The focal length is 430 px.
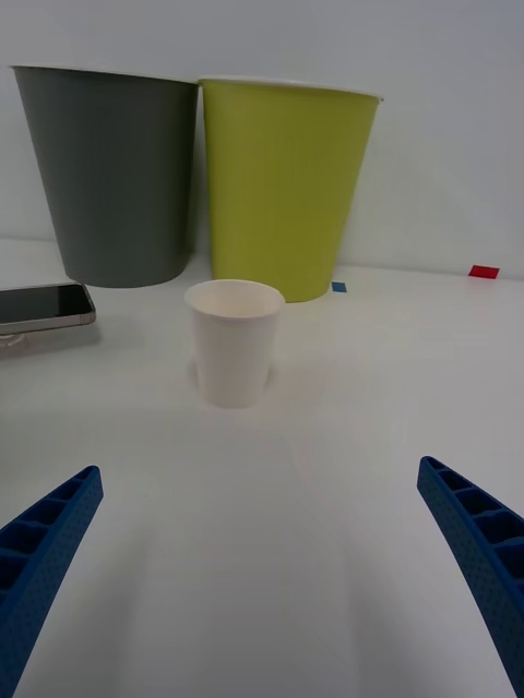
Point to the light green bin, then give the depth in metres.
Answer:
(286,185), 0.447 metres

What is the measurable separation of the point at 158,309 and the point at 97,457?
0.24m

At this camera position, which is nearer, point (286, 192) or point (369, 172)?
point (286, 192)

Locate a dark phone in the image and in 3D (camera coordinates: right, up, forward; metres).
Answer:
(45, 308), at (-0.190, 0.037, 0.376)

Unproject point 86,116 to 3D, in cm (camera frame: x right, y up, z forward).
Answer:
(-17.2, 23.2, 42.0)

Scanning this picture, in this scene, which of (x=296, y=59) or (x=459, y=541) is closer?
(x=459, y=541)

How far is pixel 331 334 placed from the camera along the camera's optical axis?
0.46 meters

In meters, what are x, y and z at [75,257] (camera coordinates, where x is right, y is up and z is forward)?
(-0.224, 0.112, 0.517)

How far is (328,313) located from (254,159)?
0.19 m

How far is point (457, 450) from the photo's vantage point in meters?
0.31

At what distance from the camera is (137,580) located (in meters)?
0.21

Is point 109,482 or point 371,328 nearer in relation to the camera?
point 109,482

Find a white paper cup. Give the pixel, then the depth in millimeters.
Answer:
(234,340), 289 millimeters

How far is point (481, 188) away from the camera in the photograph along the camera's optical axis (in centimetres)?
61.0

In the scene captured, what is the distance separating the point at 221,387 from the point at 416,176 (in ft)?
1.54

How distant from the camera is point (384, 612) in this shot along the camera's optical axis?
0.662ft

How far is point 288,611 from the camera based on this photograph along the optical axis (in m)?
0.20

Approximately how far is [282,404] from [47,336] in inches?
9.39

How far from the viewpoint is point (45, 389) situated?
33.6 centimetres

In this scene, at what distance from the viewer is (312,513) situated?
0.25 m

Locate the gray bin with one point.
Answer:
(115, 175)
